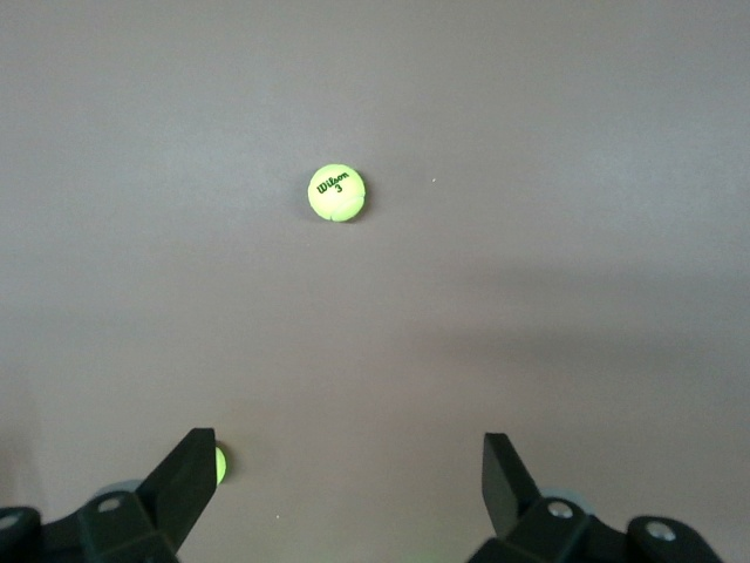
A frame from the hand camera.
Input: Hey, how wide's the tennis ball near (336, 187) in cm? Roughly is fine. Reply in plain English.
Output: Best guess: 7 cm.
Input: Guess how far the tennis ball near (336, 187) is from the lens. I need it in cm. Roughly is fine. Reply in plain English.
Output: Roughly 53 cm.
